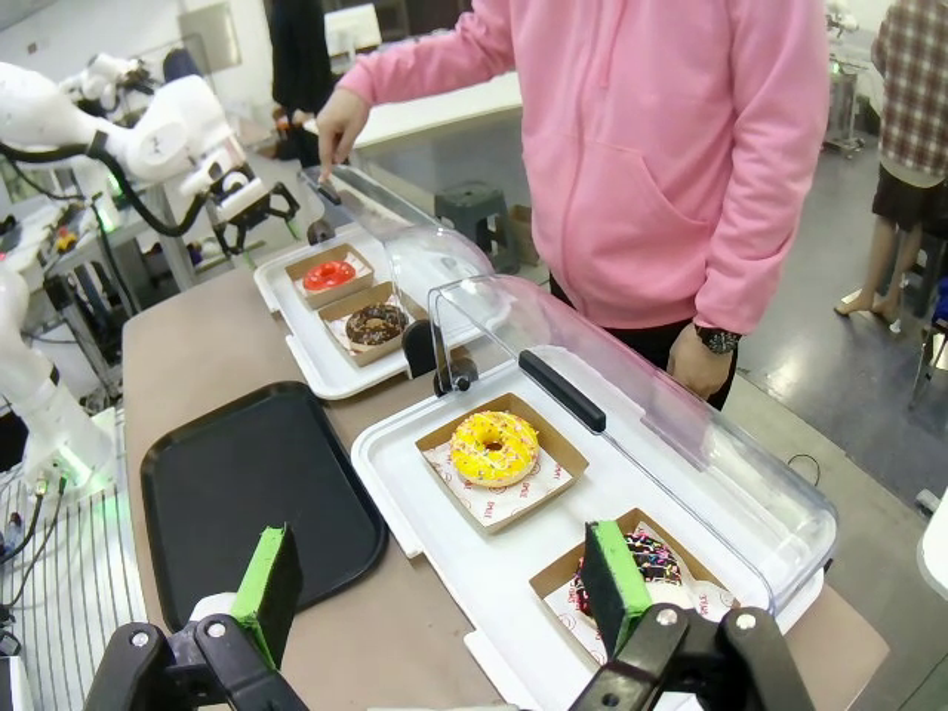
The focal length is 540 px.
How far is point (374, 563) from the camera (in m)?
0.495
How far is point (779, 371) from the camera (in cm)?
173.6
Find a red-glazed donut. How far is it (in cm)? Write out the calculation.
Location: (331, 274)
Endpoints: (304, 281), (354, 268)
Size in pixels = √((354 - 304)² + (281 - 268)²) = 52 px
Actual size ≈ 8.5 cm
Depth = focal length · actual size / size in pixels = 540 · 8.5 / 52 = 88.3 cm
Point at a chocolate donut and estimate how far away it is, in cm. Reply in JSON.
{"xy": [374, 325], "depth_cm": 74.1}
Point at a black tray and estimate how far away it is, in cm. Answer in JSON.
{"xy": [261, 462], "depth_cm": 62.7}
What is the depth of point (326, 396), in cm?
66.7
